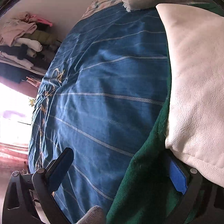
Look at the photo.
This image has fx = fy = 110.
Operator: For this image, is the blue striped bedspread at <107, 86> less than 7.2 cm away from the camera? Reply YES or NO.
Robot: NO
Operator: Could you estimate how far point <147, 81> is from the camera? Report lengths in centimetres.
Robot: 11.7 cm
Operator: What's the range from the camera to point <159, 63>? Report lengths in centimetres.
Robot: 11.2 cm
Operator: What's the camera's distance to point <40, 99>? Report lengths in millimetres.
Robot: 368 mm
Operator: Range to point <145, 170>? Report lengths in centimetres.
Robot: 8.6 cm
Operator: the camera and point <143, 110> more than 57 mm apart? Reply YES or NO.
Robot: YES
